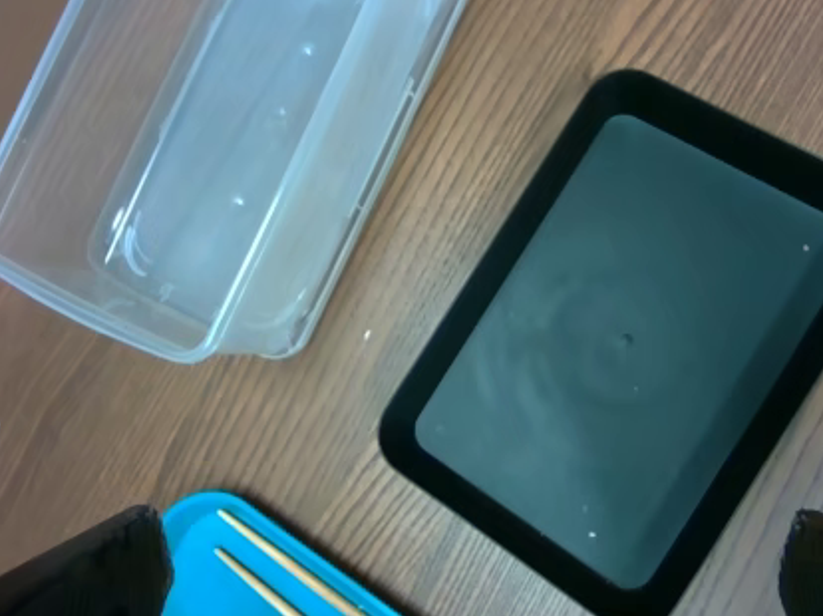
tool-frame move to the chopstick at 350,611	8 centimeters left, 26 centimeters down, 21 centimeters forward.
